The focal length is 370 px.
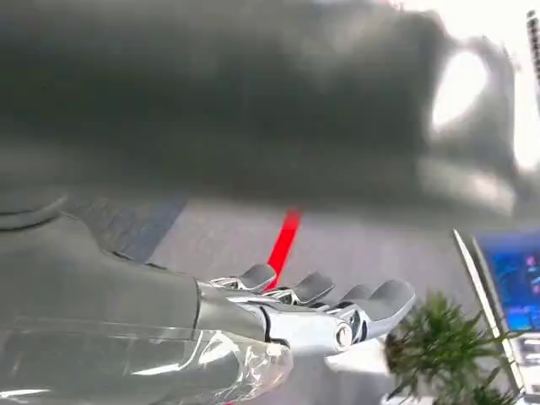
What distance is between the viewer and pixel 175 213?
1673mm

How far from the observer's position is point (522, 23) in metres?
3.894

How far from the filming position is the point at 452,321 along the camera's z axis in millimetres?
1973

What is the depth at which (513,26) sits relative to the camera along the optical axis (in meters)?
3.950

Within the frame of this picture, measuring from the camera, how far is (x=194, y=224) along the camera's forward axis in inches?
68.59

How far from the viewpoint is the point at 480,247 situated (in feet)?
19.945

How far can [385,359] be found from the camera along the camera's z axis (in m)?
2.105

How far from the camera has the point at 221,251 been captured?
184.3cm

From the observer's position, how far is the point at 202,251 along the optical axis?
1748mm
